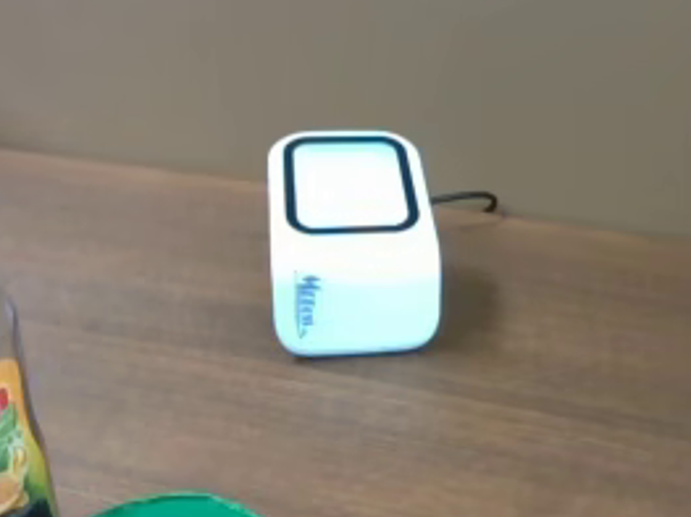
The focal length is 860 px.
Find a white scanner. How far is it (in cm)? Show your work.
Location: (356, 245)
Endpoints: (270, 245), (436, 240)
Apparent span = √((436 − 270)² + (245 − 240)²) = 166 px
Actual span ≈ 8.6 cm
Depth = focal length × actual span / apparent span = 860 × 8.6 / 166 = 44.6 cm
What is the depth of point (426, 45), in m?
0.605
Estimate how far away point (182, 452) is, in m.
0.383
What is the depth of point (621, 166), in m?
0.613
